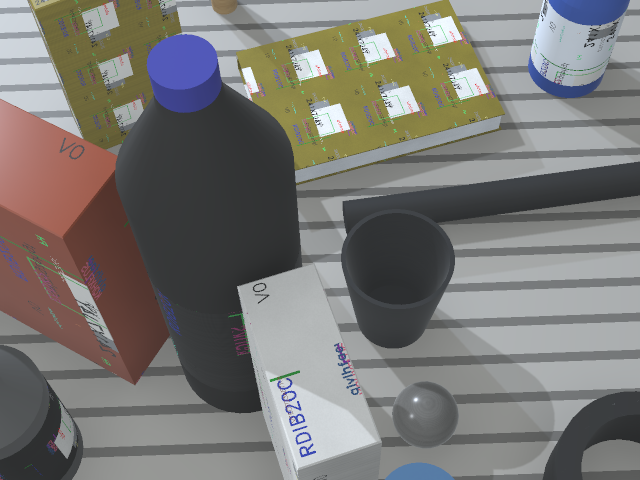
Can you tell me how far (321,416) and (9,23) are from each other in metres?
0.530

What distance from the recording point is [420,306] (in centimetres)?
61.7

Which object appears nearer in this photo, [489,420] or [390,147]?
[489,420]

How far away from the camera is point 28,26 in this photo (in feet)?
2.775

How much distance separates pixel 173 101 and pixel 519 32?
1.572ft

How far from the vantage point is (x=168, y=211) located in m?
0.465

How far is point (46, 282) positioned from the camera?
1.938ft

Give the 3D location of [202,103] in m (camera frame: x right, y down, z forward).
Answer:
(-0.050, -0.058, 0.429)

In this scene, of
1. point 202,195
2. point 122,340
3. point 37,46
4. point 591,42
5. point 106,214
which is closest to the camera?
point 202,195

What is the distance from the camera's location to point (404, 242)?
26.47 inches

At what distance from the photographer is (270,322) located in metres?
0.497

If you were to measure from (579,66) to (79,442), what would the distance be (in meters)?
0.455

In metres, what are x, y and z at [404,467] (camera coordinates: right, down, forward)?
(0.029, 0.079, 0.347)

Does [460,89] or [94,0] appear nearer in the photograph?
[94,0]

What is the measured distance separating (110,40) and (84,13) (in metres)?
0.034

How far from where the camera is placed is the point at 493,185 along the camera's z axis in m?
0.729

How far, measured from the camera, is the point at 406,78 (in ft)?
2.572

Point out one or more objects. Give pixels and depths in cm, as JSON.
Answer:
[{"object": "cup", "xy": [396, 274], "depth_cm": 70.3}, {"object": "ball", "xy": [425, 414], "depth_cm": 62.7}]
